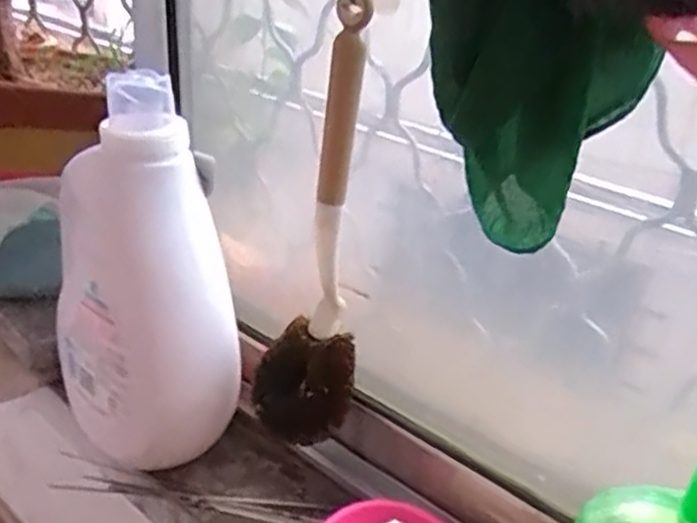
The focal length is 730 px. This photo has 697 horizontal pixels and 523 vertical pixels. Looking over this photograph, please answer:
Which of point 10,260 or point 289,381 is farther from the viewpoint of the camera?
point 10,260

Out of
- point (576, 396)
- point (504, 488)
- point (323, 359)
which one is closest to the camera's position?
point (504, 488)

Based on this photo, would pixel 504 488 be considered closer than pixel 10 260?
Yes

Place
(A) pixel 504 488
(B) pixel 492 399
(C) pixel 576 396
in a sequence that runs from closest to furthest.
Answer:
(A) pixel 504 488 < (C) pixel 576 396 < (B) pixel 492 399

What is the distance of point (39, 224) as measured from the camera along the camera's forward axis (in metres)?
0.699

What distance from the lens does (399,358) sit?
2.555ft

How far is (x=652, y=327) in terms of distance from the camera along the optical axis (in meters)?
0.561

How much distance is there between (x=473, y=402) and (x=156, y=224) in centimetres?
36.2

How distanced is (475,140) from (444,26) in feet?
0.197

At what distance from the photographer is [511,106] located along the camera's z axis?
1.104ft

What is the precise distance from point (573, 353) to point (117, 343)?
1.248 ft

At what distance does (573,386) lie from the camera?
0.641 metres

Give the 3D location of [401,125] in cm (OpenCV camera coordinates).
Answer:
(5.0, -12.8, 68.4)

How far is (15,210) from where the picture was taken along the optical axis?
67.5cm

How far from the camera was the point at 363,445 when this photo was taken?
589mm

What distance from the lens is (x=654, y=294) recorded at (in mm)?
546

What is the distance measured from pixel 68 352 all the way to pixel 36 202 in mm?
146

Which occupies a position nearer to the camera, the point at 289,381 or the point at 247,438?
the point at 289,381

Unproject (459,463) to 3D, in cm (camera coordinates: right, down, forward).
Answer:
(8.1, 14.7, 52.4)

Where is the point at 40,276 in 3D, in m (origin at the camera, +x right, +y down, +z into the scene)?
(-0.288, 0.014, 0.703)

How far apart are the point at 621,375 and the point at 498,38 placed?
388 millimetres

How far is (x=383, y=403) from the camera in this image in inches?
22.80

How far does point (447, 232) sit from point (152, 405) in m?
0.305
